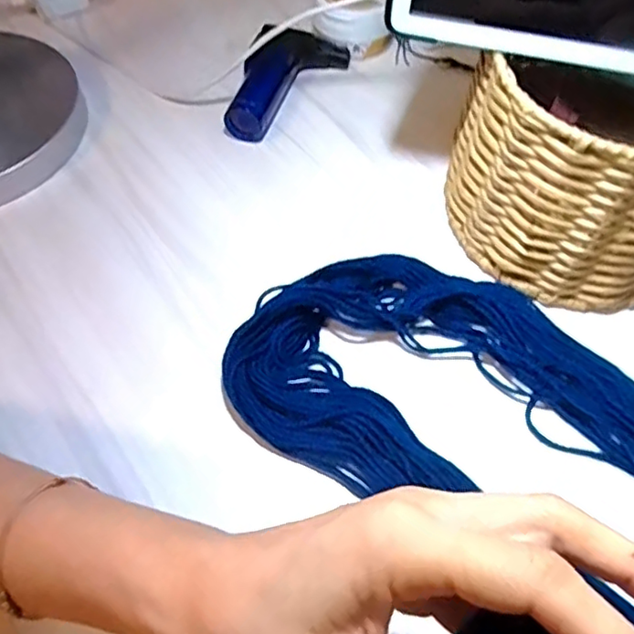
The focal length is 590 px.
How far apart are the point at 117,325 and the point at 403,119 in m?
0.253

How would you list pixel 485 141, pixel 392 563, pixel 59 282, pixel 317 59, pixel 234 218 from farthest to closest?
pixel 317 59 > pixel 234 218 > pixel 59 282 > pixel 485 141 > pixel 392 563

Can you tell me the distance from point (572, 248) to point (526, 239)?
24 millimetres

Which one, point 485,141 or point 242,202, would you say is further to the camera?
point 242,202

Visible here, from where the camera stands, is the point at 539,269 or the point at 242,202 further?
the point at 242,202

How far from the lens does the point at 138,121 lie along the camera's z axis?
43.9cm

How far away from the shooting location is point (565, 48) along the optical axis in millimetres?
290

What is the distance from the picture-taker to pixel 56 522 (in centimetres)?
20.1

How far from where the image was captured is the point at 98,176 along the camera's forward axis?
0.395 metres

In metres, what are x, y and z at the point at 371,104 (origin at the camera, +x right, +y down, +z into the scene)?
(0.041, -0.161, 0.449)

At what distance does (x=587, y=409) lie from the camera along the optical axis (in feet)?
0.976

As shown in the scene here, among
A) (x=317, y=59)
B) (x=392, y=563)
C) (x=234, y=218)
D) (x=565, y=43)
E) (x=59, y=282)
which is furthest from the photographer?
(x=317, y=59)

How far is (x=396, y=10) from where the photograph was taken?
0.959 feet

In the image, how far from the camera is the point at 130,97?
1.509 ft

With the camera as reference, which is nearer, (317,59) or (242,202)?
(242,202)

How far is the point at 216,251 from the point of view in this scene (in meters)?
0.397

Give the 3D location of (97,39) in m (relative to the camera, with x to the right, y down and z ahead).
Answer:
(-0.182, -0.230, 0.492)

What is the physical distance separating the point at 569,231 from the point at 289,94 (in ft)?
0.797

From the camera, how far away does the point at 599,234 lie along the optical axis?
299mm

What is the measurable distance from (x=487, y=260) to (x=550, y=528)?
20.7cm

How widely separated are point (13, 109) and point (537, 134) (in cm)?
33.6

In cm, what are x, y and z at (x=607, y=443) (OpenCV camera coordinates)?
(14.2, 6.2, 29.0)

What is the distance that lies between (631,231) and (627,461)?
11.3cm
